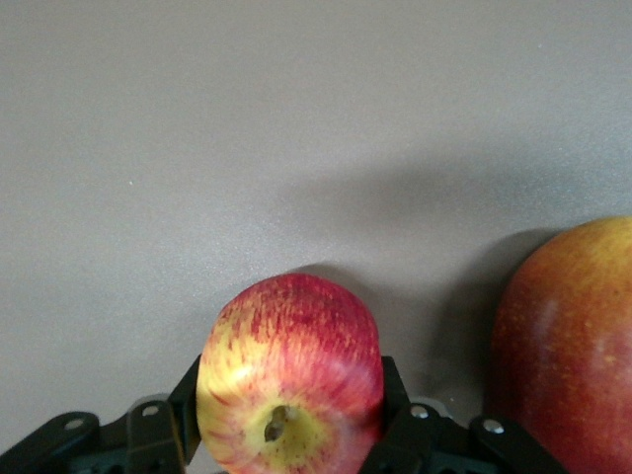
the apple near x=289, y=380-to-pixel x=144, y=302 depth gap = 82 mm
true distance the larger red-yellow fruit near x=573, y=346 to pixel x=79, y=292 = 218 mm
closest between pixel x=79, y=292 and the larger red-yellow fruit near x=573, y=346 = The larger red-yellow fruit near x=573, y=346
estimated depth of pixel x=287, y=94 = 180 mm
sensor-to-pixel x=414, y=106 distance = 173 mm
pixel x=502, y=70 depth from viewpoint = 168 mm
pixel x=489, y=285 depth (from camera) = 169 mm
